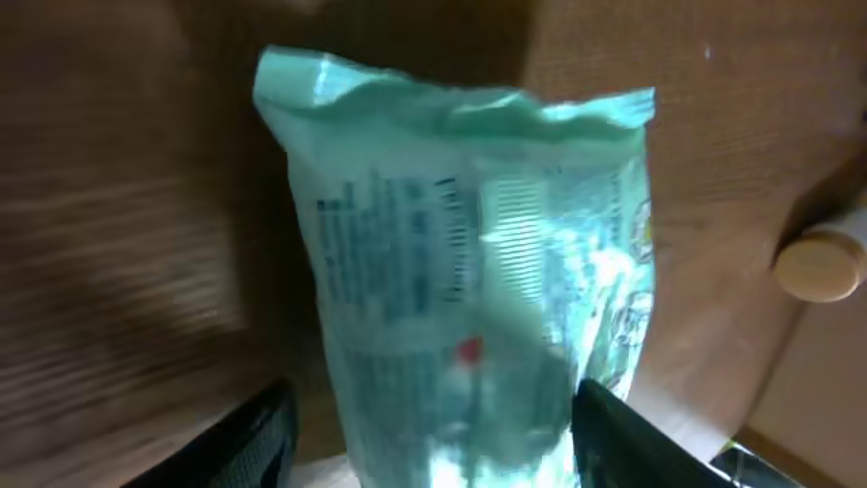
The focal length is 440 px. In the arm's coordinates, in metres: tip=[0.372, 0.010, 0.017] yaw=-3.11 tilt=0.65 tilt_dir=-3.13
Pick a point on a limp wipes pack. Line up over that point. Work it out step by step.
Limp wipes pack: pixel (470, 194)
Where the gripper would land: (428, 404)
Offset right in the image: about 0.005 m
Offset up in the image: about 0.048 m
Image right, in the arm's axes = (cos(yaw), sin(yaw)) = (cos(-3.11), sin(-3.11)) = (-1.000, -0.032)
Image up, in the arm's axes = (-sin(yaw), cos(yaw)) = (0.032, -1.000)
Move = offset right * image right + offset up * image up = 0.005 * (-1.000, -0.032) + 0.048 * (0.032, -1.000) = (-0.003, -0.048) m
New position = tip + move = (0.372, 0.010) + (-0.003, -0.048) = (0.369, -0.038) m
Length of the move = sqrt((-0.003)^2 + (-0.048)^2) = 0.048 m
Lined up to begin with (within 0.02 m)? 0.048 >= 0.02, so no
